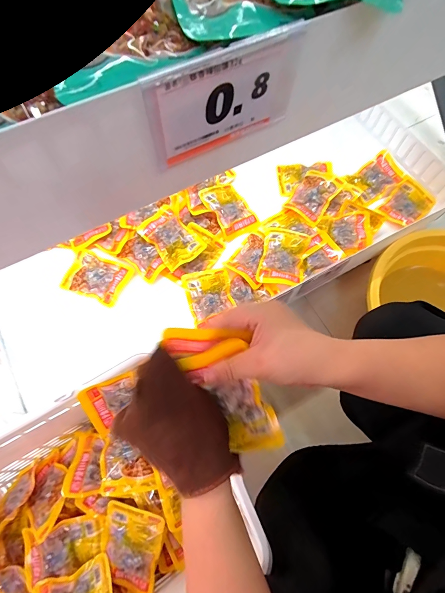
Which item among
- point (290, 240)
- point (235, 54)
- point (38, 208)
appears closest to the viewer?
point (235, 54)

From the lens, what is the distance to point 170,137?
19.6 centimetres

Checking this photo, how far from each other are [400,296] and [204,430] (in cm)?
63.1

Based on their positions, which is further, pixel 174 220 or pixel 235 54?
pixel 174 220

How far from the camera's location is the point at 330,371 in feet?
0.867

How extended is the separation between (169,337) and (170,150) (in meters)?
0.152

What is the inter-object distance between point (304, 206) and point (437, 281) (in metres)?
0.334

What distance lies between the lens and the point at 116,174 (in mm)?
207

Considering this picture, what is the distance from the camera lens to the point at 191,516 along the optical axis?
0.250 m

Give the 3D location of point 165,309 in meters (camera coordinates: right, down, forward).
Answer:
(-0.107, 0.025, 0.596)

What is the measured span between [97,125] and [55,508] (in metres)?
0.514

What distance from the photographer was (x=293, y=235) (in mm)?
602

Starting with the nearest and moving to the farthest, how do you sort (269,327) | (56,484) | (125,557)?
1. (269,327)
2. (125,557)
3. (56,484)

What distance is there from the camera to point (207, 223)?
0.624 meters

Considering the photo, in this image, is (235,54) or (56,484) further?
(56,484)

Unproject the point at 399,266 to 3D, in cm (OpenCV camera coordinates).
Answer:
(39.5, -6.7, 71.1)

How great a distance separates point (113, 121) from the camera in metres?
0.171

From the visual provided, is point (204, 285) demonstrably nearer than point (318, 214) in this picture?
Yes

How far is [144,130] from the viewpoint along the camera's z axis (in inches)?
7.26

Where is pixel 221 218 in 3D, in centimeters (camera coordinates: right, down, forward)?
(-0.3, -15.1, 61.5)

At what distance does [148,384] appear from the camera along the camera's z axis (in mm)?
257

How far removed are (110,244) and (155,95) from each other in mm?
471
